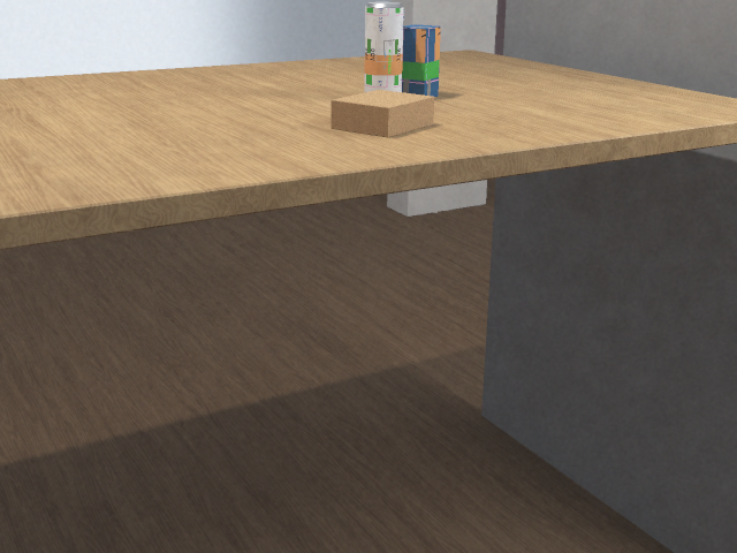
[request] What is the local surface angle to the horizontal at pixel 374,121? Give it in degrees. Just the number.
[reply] 90
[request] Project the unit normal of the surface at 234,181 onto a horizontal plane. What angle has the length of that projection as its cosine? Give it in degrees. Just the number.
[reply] 88
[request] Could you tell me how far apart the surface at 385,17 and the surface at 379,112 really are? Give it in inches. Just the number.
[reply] 9.4
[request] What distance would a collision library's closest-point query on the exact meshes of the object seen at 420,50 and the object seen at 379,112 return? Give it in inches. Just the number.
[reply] 5.6
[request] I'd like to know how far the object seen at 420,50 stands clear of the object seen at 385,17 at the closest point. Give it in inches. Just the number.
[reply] 0.2
